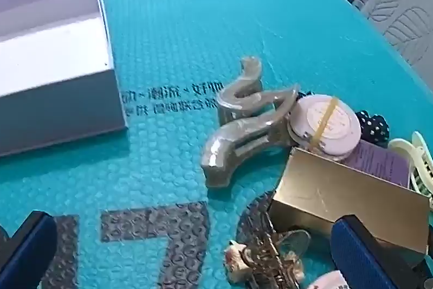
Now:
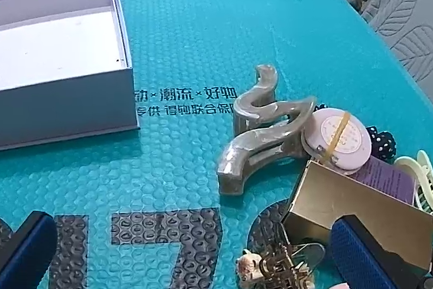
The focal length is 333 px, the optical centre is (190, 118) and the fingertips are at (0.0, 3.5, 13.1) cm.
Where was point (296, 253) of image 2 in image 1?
[281, 241]
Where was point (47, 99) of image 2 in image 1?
[38, 104]
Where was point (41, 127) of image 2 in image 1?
[31, 133]
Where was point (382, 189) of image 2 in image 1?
[374, 173]
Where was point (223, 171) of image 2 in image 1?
[207, 164]
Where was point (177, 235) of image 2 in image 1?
[165, 229]
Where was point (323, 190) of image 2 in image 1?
[308, 176]
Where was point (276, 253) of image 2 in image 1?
[263, 242]
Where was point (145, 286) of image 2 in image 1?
[134, 281]
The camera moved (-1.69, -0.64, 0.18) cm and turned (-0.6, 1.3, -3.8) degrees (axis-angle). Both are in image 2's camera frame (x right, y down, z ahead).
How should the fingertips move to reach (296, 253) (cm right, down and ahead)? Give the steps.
Match in image 1: (281, 241)
Lens distortion: too large to triangulate
Depth by eye ~ 16.0 cm
Right of the camera ~ 5.6 cm
Down from the camera ~ 7.1 cm
Offset = (right, down, depth) - fingertips = (5.6, 7.1, 16.0) - (0.0, 3.5, 13.1) = (5.6, 3.6, 2.9) cm
Between the fingers? no
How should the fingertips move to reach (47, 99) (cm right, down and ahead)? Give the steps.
Match in image 1: (38, 104)
Lens distortion: too large to triangulate
Depth by eye ~ 22.0 cm
Right of the camera ~ -10.1 cm
Down from the camera ~ -1.4 cm
Offset = (right, down, depth) - fingertips = (-10.1, -1.4, 22.0) - (0.0, 3.5, 13.1) = (-10.1, -4.9, 8.9) cm
Between the fingers? no
